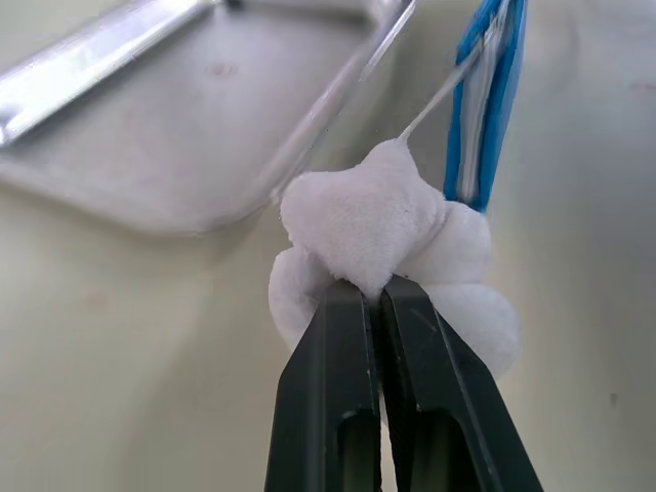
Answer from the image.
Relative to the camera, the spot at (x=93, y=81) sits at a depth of 283 mm.
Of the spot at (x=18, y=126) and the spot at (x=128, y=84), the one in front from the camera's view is the spot at (x=18, y=126).
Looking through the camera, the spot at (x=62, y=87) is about 270 mm away.
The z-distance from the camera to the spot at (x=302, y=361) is 66 mm.
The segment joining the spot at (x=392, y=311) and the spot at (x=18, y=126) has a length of 286 mm.
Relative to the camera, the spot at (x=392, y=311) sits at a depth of 75 mm.
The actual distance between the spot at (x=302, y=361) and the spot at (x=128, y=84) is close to 302 mm.
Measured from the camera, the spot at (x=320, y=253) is 95 mm away.
